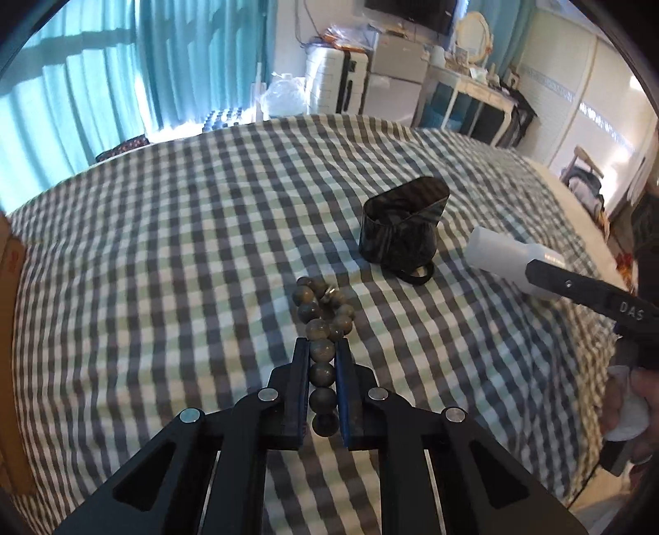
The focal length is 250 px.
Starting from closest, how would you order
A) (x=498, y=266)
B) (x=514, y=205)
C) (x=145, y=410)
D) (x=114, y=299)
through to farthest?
1. (x=145, y=410)
2. (x=114, y=299)
3. (x=498, y=266)
4. (x=514, y=205)

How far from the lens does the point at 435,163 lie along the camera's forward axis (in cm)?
25.8

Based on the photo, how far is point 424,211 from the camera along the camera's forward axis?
0.145 meters

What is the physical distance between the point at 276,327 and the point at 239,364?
0.103 ft

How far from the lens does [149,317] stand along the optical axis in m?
0.138

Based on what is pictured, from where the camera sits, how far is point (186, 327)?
140mm

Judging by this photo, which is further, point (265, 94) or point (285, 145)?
point (265, 94)

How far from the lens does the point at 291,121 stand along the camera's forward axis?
24.2cm

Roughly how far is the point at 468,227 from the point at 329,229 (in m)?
0.141

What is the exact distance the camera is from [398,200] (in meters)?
0.153

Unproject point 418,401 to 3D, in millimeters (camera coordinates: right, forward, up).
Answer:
(60, 134, -73)

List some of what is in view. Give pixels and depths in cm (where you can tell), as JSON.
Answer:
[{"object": "grey bead bracelet", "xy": [323, 324]}, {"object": "white suitcase", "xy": [336, 84], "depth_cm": 109.5}, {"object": "black glossy case", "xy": [401, 230], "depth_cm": 14.9}, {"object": "checked cloth", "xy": [164, 255], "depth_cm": 15.9}]

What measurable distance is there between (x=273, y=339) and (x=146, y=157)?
0.780 feet

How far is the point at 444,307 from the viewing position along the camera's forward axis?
0.553 ft

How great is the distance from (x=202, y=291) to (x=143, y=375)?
6.8 centimetres

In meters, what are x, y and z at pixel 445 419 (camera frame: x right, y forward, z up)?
(0.038, 0.062, -0.042)

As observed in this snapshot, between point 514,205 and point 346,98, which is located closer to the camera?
point 514,205

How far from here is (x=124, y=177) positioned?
19.0 cm
